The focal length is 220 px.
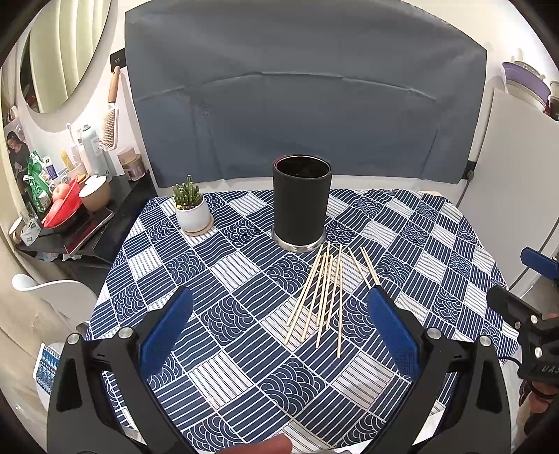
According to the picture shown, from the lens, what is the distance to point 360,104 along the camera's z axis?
0.496 m

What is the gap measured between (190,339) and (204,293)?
9.2 cm

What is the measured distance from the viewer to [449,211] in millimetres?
522

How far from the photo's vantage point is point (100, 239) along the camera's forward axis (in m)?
0.381

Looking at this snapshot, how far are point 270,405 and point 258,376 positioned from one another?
0.049 meters

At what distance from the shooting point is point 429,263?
0.398 m

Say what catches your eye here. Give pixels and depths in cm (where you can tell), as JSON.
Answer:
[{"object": "small potted cactus", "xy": [190, 206], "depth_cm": 44.3}, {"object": "dark side shelf", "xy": [129, 205], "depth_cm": 50.3}, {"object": "grey cloth backdrop", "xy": [304, 112], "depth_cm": 51.7}, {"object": "blue patterned tablecloth", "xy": [245, 349], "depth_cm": 28.9}, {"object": "tall black cylindrical holder", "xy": [301, 206], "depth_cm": 37.3}, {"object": "white panel", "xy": [524, 175]}]

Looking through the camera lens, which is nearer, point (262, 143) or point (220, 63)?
point (220, 63)

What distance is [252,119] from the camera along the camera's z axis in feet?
1.725

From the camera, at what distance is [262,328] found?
31.7cm

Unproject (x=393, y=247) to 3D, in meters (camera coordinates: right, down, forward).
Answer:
(0.263, 0.046, 0.441)

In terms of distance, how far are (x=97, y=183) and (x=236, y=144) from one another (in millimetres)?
423

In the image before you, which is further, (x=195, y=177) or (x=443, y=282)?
(x=195, y=177)

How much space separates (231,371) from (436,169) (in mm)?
880

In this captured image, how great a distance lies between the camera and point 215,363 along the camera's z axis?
0.269 metres

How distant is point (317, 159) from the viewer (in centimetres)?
40.4

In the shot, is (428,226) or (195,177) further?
(195,177)

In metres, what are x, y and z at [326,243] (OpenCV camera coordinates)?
(0.105, 0.034, 0.457)
